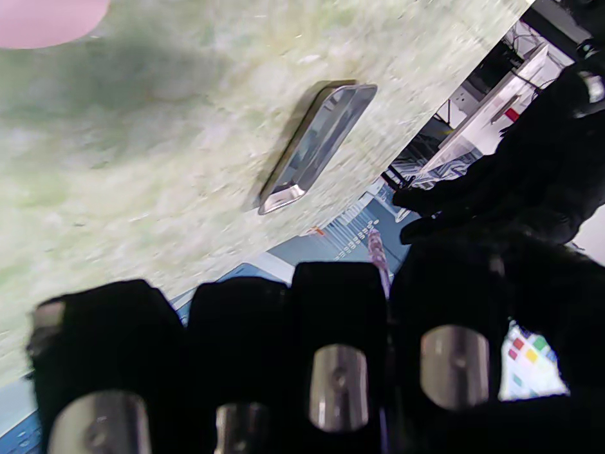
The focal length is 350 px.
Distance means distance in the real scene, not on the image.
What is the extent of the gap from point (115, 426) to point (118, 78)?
0.21m

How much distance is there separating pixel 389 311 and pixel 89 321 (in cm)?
6.8

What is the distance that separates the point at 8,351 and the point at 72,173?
0.25 meters

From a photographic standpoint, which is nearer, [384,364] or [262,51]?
[384,364]

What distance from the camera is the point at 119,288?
8.6cm

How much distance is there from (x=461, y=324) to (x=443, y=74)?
0.72 metres

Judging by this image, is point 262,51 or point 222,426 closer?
point 222,426

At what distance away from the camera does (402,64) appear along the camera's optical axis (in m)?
0.50

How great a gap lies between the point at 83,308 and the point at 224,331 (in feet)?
0.10

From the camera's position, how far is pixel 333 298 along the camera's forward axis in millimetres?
83

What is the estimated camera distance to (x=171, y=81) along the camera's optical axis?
245mm

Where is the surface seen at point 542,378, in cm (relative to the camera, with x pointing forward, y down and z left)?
(106.2, 48.0, -75.9)

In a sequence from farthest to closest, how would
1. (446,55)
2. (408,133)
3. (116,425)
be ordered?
(408,133), (446,55), (116,425)

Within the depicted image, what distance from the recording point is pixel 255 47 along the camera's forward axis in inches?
10.80

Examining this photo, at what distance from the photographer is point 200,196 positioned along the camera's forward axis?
0.40 meters

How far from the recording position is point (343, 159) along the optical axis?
26.38 inches

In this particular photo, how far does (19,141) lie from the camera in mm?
206

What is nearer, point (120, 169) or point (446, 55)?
point (120, 169)

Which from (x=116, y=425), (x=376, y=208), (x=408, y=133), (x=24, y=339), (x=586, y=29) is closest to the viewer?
(x=116, y=425)

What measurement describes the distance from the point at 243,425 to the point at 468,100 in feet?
7.03

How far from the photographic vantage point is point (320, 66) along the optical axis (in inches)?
14.02

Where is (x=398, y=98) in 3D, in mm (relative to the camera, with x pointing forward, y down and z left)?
(609, -225, -170)

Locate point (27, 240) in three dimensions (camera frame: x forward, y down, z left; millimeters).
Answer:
(271, 10, 204)
